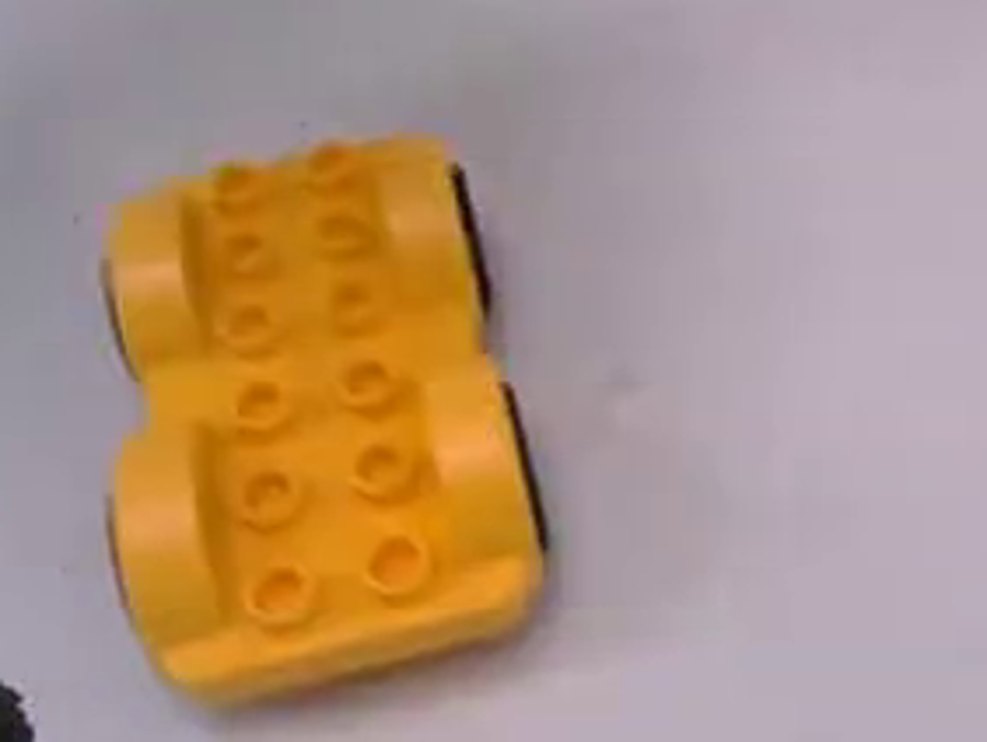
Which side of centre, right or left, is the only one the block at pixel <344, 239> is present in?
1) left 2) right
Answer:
1
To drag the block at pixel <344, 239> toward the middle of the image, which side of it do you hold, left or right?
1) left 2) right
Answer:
2
